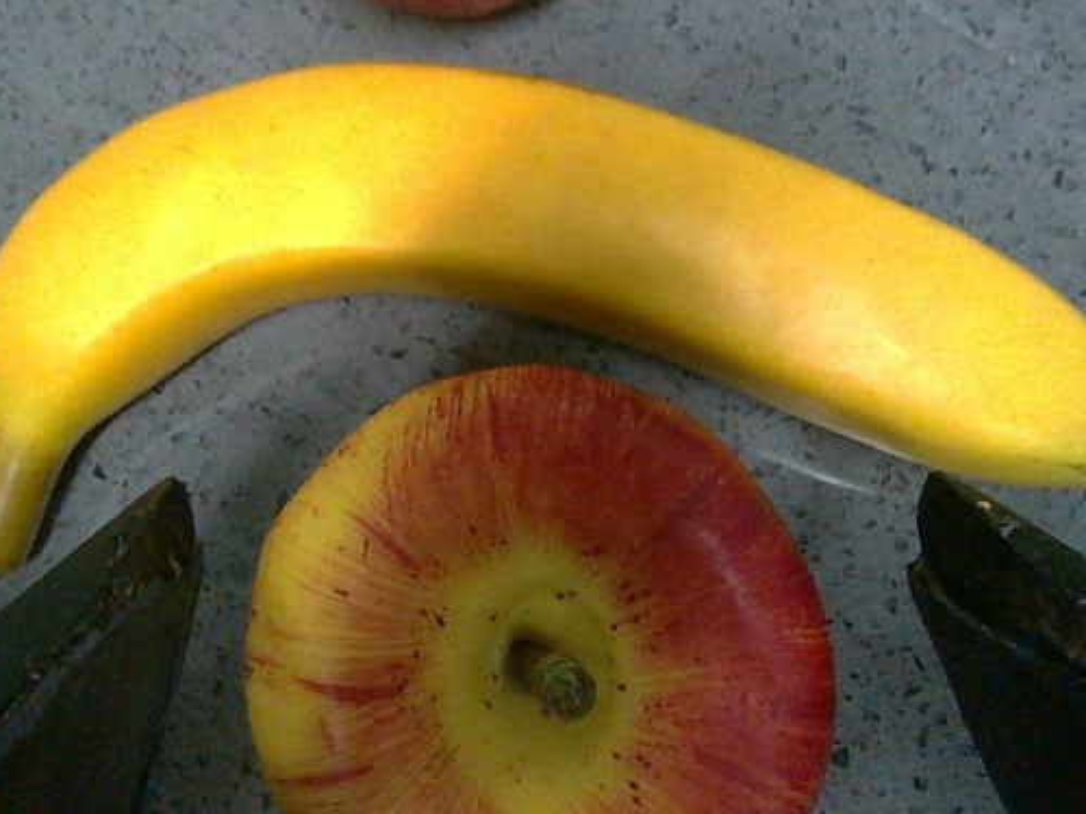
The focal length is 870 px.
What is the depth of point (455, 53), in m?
0.182
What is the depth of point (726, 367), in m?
0.132
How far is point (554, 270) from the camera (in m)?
0.132
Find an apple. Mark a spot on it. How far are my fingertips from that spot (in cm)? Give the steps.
Where the fingertips would meet: at (535, 488), depth ≈ 10.2 cm
Apple: at (535, 602), depth ≈ 8.8 cm
Forward = object depth − fingertip depth = 8.8 − 10.2 = -1.4 cm
Right of the fingertips ≈ -0.1 cm
Down from the fingertips ≈ 0.9 cm
Straight-line distance = √(forward² + right² + down²) = √((-1.4)² + (-0.1)² + 0.9²) = 1.7 cm
